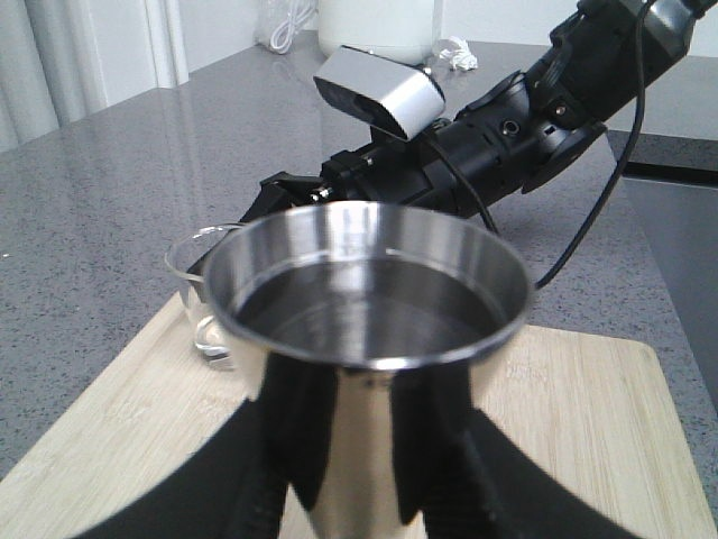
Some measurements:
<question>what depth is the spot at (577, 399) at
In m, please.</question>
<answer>0.276 meters</answer>
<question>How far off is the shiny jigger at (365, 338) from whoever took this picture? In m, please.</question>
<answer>0.100 meters</answer>
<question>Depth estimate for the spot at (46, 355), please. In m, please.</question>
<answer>0.316 meters</answer>
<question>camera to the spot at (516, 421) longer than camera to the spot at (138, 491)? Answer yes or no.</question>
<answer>yes</answer>
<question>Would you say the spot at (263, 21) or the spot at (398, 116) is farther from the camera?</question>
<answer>the spot at (263, 21)</answer>
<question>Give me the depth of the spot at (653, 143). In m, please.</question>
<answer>0.711 meters</answer>
